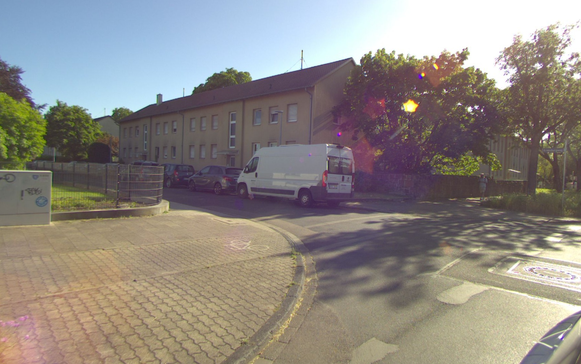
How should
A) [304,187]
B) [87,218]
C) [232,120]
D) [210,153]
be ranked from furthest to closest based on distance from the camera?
1. [210,153]
2. [232,120]
3. [304,187]
4. [87,218]

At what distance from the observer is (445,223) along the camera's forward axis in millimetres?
9920

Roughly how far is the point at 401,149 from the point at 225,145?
634 inches

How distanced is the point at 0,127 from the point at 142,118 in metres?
24.4

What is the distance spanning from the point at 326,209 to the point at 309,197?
1.08 m

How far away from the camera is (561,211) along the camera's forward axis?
15.6 meters

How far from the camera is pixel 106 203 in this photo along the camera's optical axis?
33.6 ft

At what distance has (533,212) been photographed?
15.2 m

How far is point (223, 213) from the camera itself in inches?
413

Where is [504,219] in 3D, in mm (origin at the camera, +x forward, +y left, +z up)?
(12095, -7377, -1239)

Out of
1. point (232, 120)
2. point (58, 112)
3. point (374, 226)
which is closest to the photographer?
point (374, 226)

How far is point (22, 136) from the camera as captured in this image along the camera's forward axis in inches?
824

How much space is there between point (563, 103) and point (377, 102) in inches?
365

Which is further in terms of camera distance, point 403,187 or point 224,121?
point 224,121

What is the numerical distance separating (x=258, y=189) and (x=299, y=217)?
5317 mm

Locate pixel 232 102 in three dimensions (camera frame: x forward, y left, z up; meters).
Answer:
(30.29, 5.22, 6.89)

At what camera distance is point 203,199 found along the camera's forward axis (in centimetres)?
1477

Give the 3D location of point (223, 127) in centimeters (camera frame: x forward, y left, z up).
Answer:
(3115, 621, 482)

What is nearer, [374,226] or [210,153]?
[374,226]

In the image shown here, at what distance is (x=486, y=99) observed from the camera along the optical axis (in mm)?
21733

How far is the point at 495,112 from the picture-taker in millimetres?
21227

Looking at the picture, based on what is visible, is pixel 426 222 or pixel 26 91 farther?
pixel 26 91

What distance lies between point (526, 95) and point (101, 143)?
1835 inches
